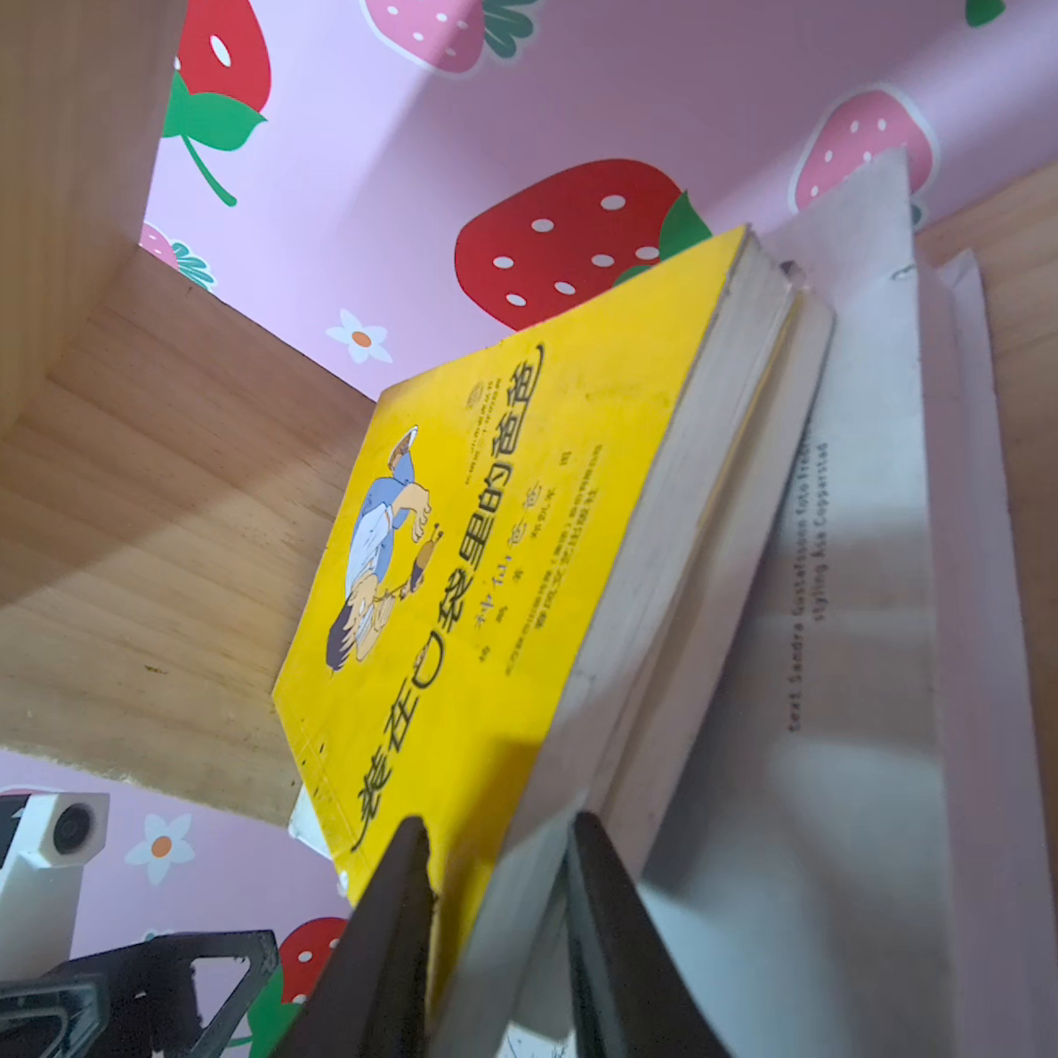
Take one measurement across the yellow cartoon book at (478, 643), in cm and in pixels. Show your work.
True span ≈ 13.9 cm
Edges: (345, 889), (694, 248)
Span in pixels = √((694 - 345)² + (889 - 248)²) = 730 px
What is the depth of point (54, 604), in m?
0.22
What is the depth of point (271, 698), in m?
0.25
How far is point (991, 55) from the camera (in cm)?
26.9
